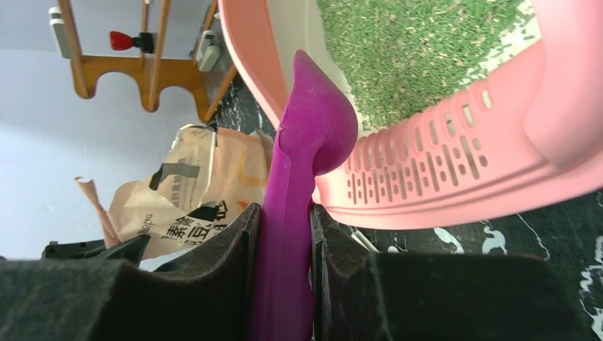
Query: which way to nudge the arm for the purple plastic scoop at (317, 133), left or right
Result: Hmm, right.
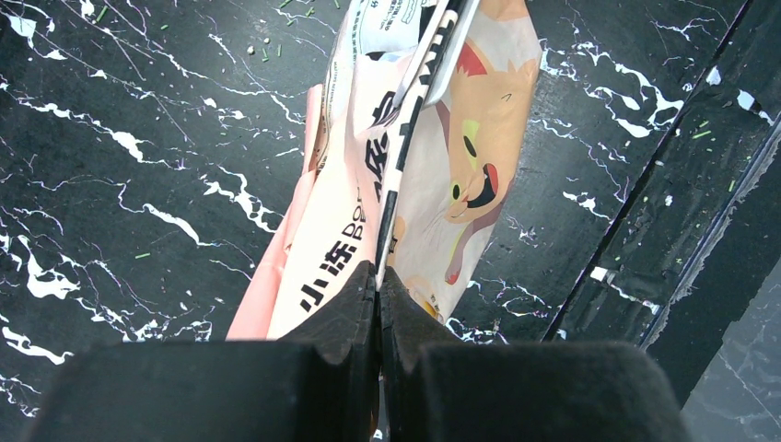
Query: which way to nudge the arm for the bag at (418, 106), left or right
Result: Hmm, right.
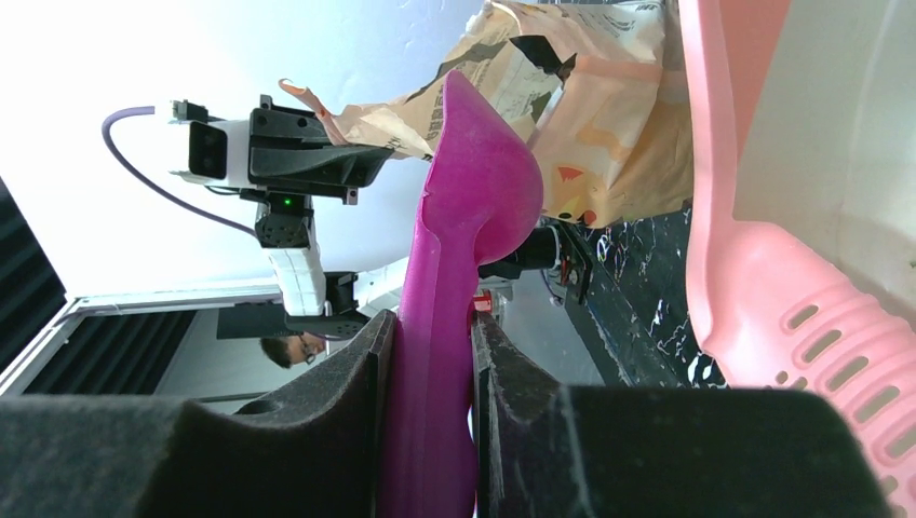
Query: which way to nudge the arm for the scoop at (479, 213), left or right
Result: Hmm, right.
